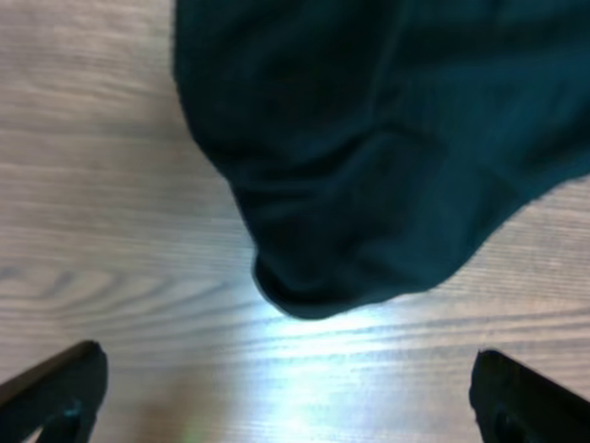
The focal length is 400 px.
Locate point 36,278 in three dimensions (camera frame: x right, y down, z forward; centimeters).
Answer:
(-15.6, 3.5, 23.8)

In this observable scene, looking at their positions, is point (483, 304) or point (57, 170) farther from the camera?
point (483, 304)

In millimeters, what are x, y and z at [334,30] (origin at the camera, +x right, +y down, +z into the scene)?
(18, -84, 175)

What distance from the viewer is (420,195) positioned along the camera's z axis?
20.6 cm

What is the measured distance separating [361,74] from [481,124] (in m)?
0.063

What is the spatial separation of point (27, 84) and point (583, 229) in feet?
0.966

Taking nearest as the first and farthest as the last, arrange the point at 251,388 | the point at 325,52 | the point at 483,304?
the point at 325,52, the point at 483,304, the point at 251,388

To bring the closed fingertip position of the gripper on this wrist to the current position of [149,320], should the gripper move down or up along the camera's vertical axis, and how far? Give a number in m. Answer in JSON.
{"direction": "down", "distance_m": 0.028}

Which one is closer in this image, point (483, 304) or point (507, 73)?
point (507, 73)

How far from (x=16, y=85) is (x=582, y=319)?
33.7 cm

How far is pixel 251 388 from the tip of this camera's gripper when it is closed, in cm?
19.7

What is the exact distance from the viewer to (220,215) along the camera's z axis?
0.712ft

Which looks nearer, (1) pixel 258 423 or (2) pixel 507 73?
(2) pixel 507 73

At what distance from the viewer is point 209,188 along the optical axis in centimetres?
21.0

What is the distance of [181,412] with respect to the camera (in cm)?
28.6

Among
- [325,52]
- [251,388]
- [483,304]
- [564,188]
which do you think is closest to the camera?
[325,52]

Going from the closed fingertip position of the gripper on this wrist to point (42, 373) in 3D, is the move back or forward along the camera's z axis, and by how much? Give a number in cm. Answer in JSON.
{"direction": "back", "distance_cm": 2.2}

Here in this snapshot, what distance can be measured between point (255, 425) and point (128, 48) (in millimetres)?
256

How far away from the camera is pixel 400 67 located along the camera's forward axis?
0.181 m

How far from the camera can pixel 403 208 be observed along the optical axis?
0.209 meters

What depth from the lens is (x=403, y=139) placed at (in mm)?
195

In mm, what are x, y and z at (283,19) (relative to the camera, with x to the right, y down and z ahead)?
(-5, -88, 174)

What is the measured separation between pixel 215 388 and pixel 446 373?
0.156 m

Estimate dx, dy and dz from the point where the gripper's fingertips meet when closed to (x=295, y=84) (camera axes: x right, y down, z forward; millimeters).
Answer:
(2, -97, 90)

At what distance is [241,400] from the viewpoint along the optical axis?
279 mm

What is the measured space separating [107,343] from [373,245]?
0.183m

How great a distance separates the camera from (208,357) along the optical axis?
10.30 inches
